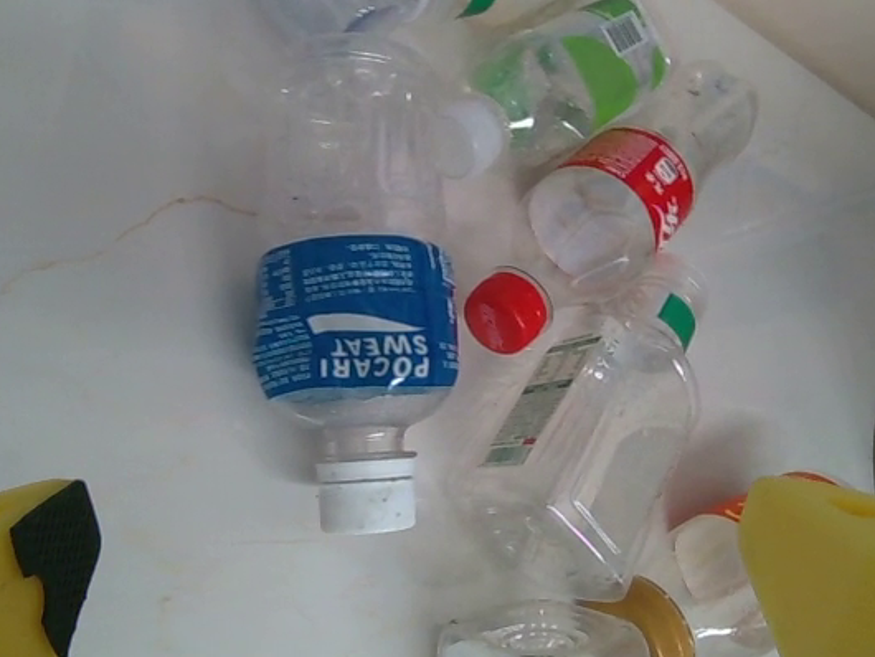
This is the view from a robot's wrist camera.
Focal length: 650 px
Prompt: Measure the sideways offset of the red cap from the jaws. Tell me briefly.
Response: Looks like 3.6 cm to the right.

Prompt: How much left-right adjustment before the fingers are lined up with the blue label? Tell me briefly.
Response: That's 1.6 cm to the left.

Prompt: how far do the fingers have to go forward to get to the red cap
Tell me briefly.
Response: Around 14.4 cm to go.

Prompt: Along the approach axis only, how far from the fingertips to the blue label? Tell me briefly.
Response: 9.7 cm along the approach axis.

